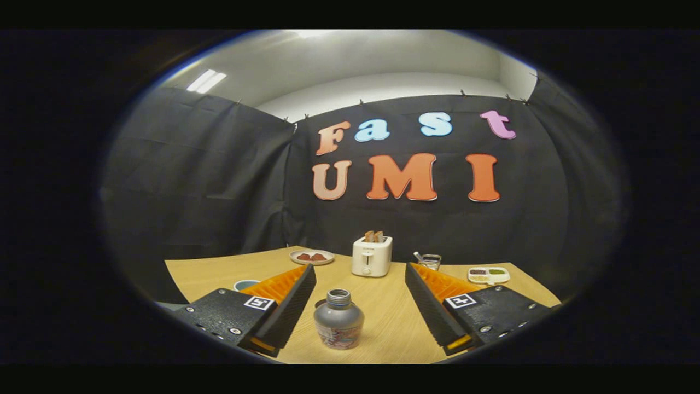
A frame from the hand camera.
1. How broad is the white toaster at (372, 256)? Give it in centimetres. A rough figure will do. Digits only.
14
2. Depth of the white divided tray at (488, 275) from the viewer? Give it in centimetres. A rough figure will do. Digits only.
46
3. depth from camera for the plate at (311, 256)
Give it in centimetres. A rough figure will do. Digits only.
80
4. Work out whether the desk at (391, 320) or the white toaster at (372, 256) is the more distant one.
white toaster
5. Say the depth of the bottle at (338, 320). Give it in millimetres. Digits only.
162
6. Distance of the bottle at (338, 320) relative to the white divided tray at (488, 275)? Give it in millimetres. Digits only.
591
